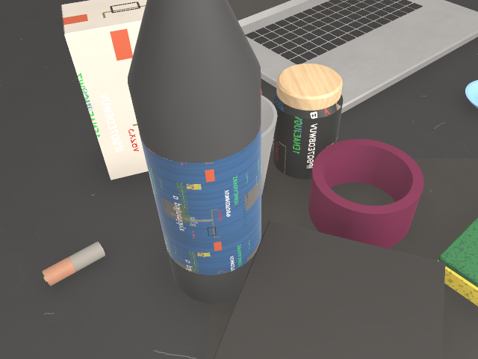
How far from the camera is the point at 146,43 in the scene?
23.2 cm

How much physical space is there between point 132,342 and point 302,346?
0.132 meters

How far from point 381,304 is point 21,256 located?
30.5 cm

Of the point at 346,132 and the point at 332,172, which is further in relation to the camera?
the point at 346,132

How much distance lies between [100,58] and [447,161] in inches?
13.85

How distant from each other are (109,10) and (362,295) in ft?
1.000

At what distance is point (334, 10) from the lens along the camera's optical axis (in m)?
0.710

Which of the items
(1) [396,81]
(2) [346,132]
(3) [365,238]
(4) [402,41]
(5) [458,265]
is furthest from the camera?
(4) [402,41]

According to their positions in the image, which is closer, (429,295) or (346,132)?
(429,295)

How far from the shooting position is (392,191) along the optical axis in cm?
43.6

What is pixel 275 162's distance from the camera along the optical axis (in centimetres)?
46.4

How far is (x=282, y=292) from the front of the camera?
1.051 feet

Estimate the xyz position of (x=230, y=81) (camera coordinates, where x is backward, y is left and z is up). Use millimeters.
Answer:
(-237, 4, 50)

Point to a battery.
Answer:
(73, 263)

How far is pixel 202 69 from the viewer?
0.750 feet

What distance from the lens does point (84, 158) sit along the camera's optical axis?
0.499m

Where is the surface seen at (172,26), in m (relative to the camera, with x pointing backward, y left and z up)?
(-0.221, 0.032, 0.074)

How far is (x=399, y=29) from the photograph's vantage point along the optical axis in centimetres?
65.9
